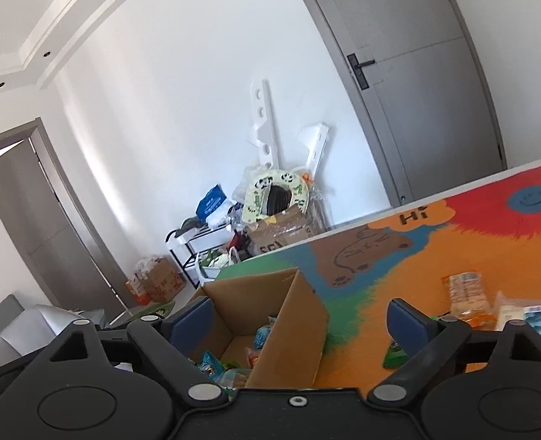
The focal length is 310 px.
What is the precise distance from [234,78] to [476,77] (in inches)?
59.09

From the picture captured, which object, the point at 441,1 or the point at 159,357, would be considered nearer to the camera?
the point at 159,357

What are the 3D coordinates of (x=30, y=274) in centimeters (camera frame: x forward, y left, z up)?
(185.7, 183.2, -39.6)

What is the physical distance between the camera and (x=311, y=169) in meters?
1.86

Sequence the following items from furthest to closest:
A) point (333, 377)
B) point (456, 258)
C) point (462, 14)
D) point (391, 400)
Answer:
1. point (462, 14)
2. point (456, 258)
3. point (333, 377)
4. point (391, 400)

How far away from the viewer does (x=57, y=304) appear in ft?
6.48

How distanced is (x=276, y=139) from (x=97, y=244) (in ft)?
6.06

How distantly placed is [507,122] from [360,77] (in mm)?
917

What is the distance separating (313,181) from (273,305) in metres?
1.50

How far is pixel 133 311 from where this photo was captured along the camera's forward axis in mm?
2667

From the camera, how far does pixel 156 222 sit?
2.51 metres

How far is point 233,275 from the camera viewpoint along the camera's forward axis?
654 mm

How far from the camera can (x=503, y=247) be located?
32.7cm

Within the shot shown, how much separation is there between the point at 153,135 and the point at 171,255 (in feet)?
3.40

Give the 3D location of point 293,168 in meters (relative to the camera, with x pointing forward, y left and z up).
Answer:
(1.964, -0.141, 0.326)

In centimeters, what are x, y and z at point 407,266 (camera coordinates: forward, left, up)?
(40.7, -18.9, -6.4)

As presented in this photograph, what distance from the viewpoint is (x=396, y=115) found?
67.25 inches

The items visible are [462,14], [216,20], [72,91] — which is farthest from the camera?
[72,91]

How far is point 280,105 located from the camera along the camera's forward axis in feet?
6.10

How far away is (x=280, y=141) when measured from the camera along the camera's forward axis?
195.5 cm

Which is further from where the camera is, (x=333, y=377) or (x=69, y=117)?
(x=69, y=117)

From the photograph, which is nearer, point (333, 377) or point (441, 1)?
point (333, 377)

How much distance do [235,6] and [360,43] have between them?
810mm
